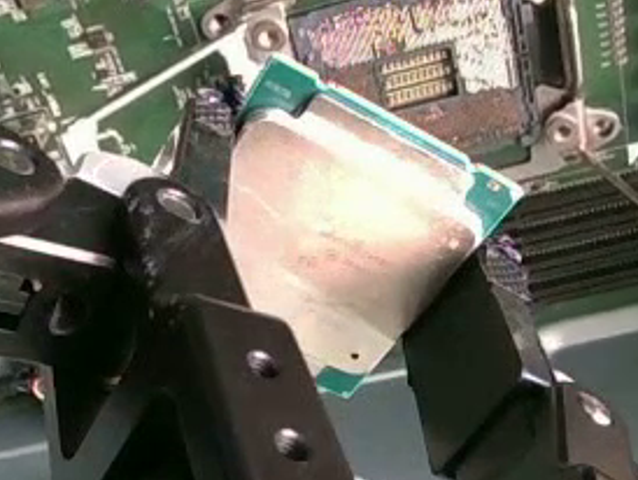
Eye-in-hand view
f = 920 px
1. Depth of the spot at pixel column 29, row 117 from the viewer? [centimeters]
25.2
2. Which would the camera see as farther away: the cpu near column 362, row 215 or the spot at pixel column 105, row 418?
cpu near column 362, row 215
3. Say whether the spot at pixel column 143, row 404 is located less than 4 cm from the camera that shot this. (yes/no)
No
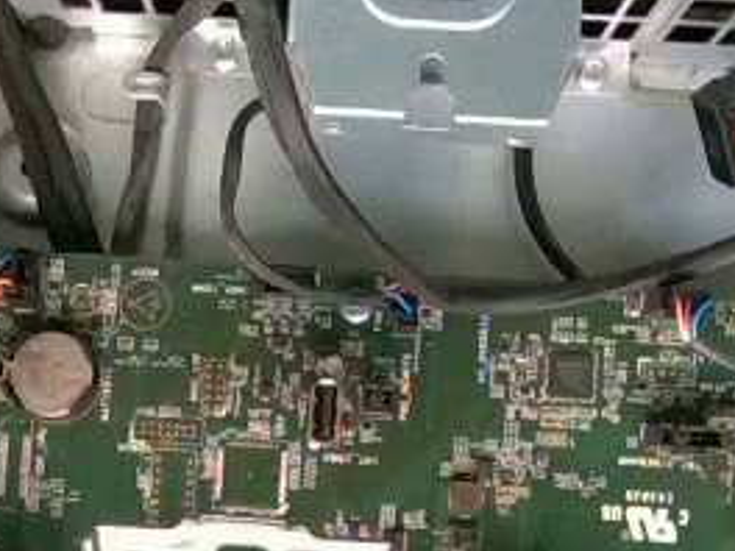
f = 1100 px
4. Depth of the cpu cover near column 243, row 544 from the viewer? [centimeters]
25.1
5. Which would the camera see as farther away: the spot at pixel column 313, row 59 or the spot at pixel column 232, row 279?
spot at pixel column 232, row 279
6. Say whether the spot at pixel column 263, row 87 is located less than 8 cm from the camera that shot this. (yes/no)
No
